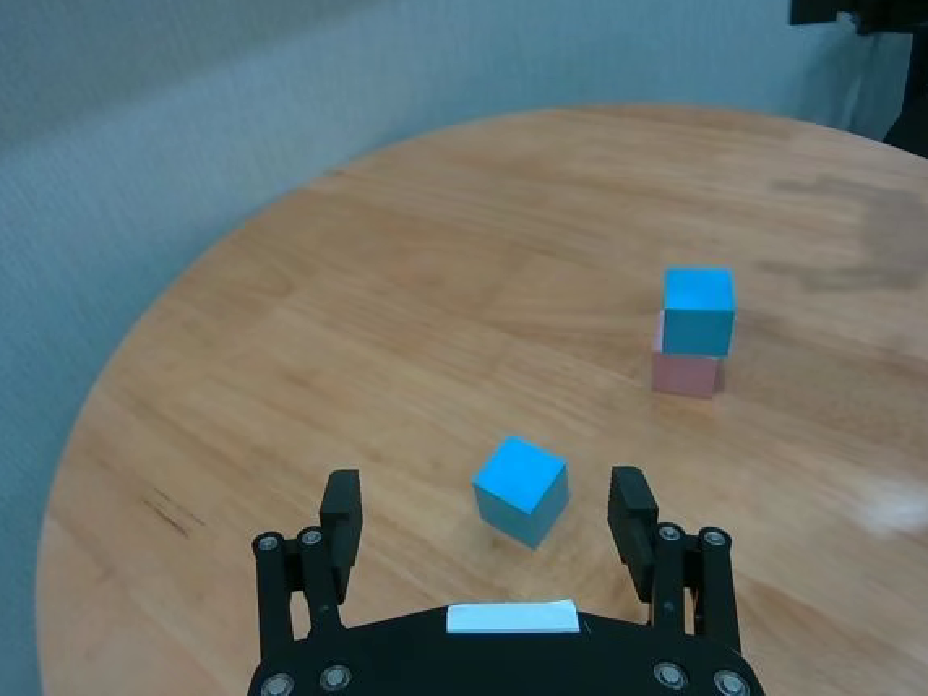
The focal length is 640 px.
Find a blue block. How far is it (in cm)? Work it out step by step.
Location: (523, 484)
Edge pixels: (483, 466), (560, 511)
Size in pixels = √((560 - 483)² + (511 - 466)²) = 89 px
True size ≈ 4.0 cm
Distance from the camera = focal length × true size / size in pixels = 640 × 4.0 / 89 = 28.8 cm
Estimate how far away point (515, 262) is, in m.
0.43
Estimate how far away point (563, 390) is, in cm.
34.0
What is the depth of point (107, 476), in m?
0.35
